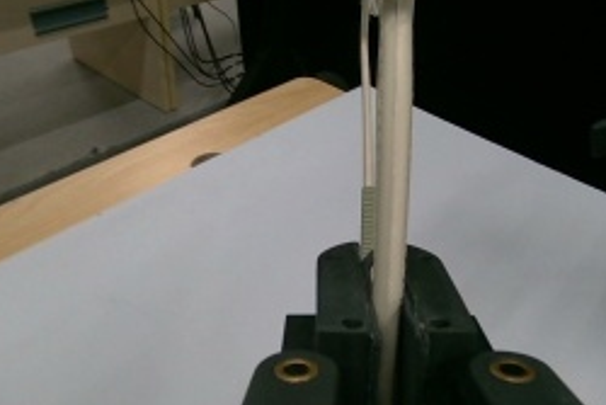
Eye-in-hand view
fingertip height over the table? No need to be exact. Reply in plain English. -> The tips are 0.23m up.
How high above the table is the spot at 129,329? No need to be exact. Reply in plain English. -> It's 0.00m up.
